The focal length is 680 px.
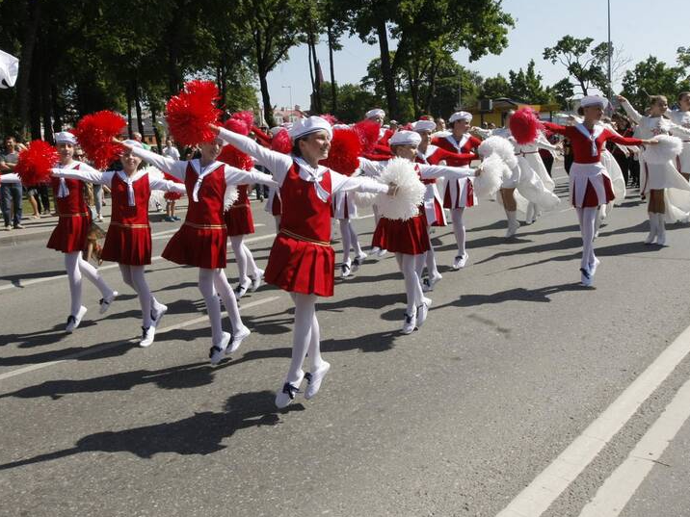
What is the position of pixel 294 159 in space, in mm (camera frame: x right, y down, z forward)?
(-336, -661, 4466)

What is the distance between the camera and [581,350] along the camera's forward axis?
17.8ft

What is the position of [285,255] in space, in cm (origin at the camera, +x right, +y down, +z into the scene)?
(-38, -2, 439)

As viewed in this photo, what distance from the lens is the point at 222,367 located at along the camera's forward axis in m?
5.43

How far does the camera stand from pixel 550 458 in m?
3.71

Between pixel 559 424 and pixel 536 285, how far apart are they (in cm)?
381

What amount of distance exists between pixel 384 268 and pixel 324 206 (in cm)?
469

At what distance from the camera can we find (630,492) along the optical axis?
336 centimetres

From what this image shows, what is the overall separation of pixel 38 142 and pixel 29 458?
3.69m

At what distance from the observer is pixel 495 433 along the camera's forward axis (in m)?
4.02

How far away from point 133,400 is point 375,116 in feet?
23.8

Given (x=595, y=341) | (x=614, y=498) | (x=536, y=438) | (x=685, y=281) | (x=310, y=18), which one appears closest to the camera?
(x=614, y=498)

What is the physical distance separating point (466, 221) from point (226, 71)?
1426 inches

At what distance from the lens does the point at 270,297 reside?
25.6 feet

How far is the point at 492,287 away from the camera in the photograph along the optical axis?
7766mm

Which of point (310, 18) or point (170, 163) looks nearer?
point (170, 163)

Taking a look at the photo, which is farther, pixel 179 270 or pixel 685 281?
pixel 179 270

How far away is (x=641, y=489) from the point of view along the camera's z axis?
11.1ft

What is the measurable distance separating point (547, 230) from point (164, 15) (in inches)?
784

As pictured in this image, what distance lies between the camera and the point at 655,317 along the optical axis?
6273 mm

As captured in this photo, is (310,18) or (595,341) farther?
(310,18)

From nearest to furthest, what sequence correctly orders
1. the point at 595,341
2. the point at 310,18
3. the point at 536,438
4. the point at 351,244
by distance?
1. the point at 536,438
2. the point at 595,341
3. the point at 351,244
4. the point at 310,18

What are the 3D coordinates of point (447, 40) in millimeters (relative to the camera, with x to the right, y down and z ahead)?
(5908, -12548, 38404)
